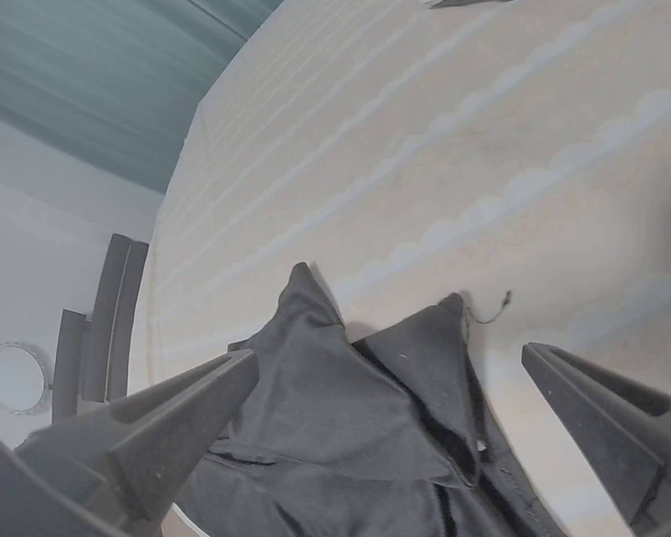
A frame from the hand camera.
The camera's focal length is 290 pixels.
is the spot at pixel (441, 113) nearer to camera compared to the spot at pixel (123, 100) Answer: Yes
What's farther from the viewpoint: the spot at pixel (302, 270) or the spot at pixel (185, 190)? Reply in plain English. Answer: My answer is the spot at pixel (185, 190).
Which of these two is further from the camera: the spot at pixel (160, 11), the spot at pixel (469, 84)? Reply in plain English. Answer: That would be the spot at pixel (160, 11).
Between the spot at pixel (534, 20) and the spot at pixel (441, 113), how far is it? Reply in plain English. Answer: About 10.6 cm apart.
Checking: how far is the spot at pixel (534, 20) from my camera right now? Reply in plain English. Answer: 13.1 cm, roughly.
